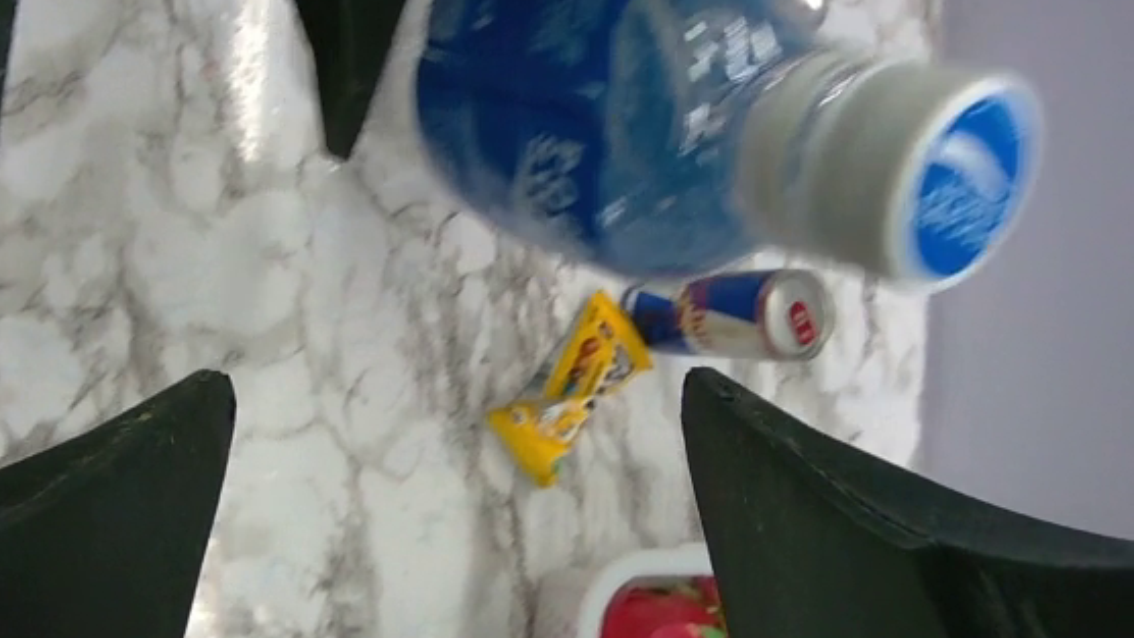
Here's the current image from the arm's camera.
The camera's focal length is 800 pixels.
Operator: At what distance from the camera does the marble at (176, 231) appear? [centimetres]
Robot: 41.9 centimetres
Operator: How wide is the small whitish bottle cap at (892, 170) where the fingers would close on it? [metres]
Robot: 0.038 metres
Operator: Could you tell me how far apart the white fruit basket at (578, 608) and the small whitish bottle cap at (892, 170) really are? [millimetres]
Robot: 367 millimetres
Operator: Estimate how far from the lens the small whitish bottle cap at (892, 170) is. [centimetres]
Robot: 9.8 centimetres
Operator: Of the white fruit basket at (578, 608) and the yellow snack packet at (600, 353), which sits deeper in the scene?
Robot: The yellow snack packet
